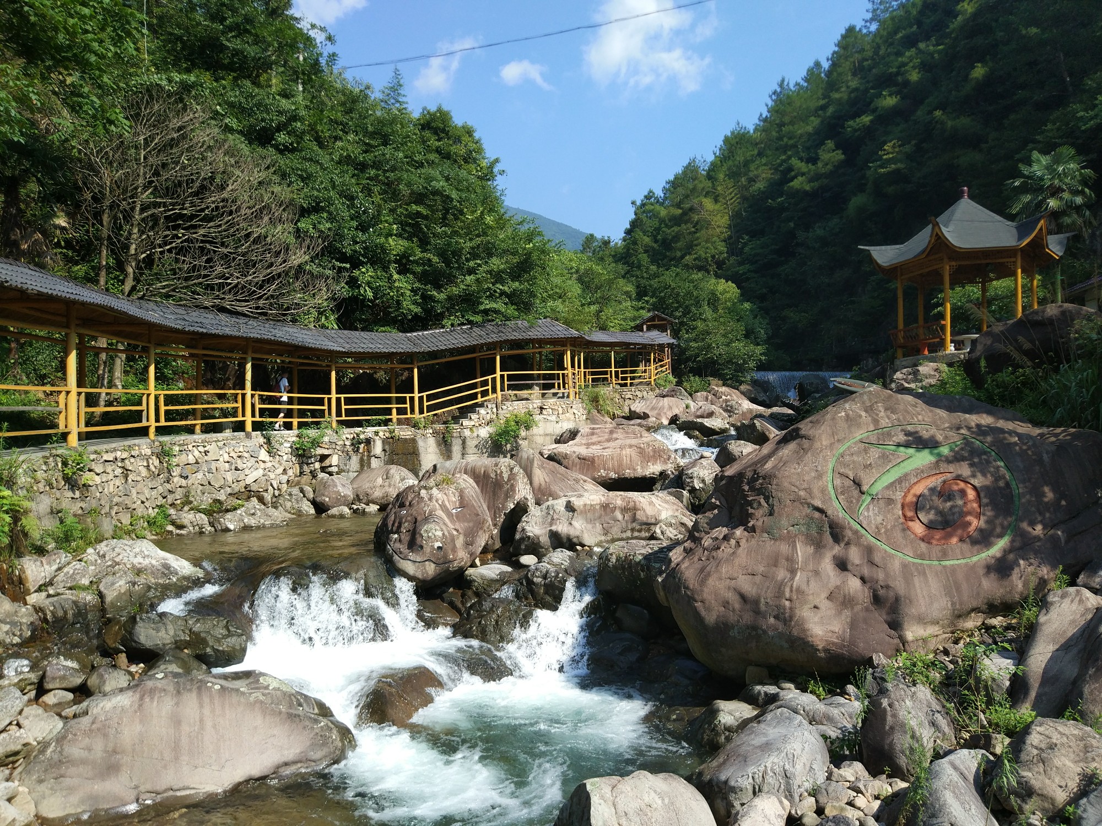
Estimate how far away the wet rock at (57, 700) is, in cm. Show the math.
Edge pixels: (37, 701), (73, 701)
True size ≈ 38.3 cm
Size in pixels = 73 − 37 = 36 px
Focal length ≈ 680 px
Depth = focal length × true size / size in pixels = 680 × 38.3 / 36 = 723.4 cm
